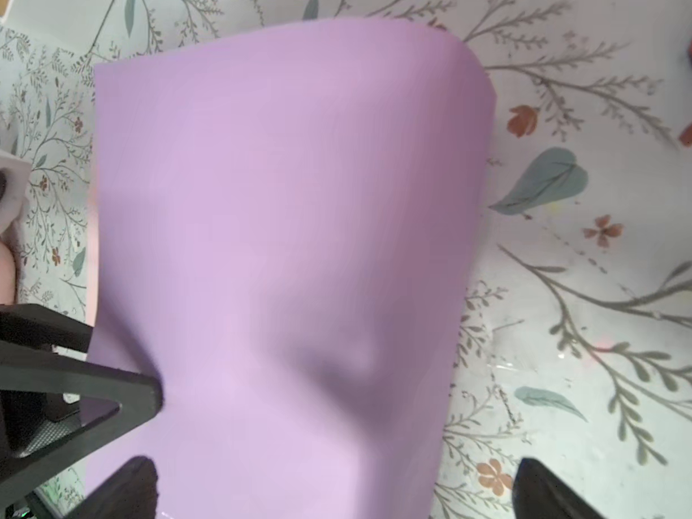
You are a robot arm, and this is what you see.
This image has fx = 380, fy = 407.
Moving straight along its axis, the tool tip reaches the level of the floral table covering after 1.6 inches.
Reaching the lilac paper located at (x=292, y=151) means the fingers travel 0.6 inches left, 2.5 inches up and 2.3 inches forward.
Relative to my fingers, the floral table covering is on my right.
